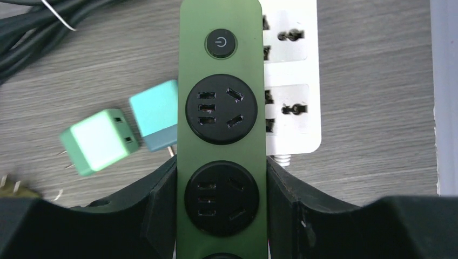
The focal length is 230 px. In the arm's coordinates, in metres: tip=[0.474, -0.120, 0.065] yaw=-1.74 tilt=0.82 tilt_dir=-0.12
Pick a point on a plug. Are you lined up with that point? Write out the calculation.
Plug: at (99, 141)
Going straight down, the gripper lands at: (221, 160)
Gap right in the picture ~ -0.095 m
Gap up in the picture ~ 0.009 m
Picture right, in the arm's axes = (cos(yaw), sin(yaw)) = (cos(-1.74), sin(-1.74)) = (-0.168, -0.986)
Picture up, in the arm's axes = (-sin(yaw), cos(yaw)) = (0.986, -0.168)
Move = gap right * picture right + gap up * picture up = -0.095 * (-0.168, -0.986) + 0.009 * (0.986, -0.168) = (0.025, 0.092) m
Target = tip + move = (0.474, -0.120) + (0.025, 0.092) = (0.499, -0.028) m
Length of the move = sqrt(0.025**2 + 0.092**2) = 0.095 m
Lined up (within 0.02 m)? 0.095 >= 0.02, so no
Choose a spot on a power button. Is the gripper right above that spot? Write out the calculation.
Power button: at (221, 38)
Going straight down, the gripper lands at: (221, 160)
Gap right in the picture ~ 0.003 m
Gap up in the picture ~ 0.067 m
Picture right, in the arm's axes = (cos(yaw), sin(yaw)) = (cos(-1.74), sin(-1.74)) = (-0.168, -0.986)
Picture up, in the arm's axes = (-sin(yaw), cos(yaw)) = (0.986, -0.168)
Move = gap right * picture right + gap up * picture up = 0.003 * (-0.168, -0.986) + 0.067 * (0.986, -0.168) = (0.066, -0.014) m
Target = tip + move = (0.474, -0.120) + (0.066, -0.014) = (0.540, -0.134) m
Length of the move = sqrt(0.066**2 + (-0.014)**2) = 0.067 m
Lined up (within 0.02 m)? 0.067 >= 0.02, so no
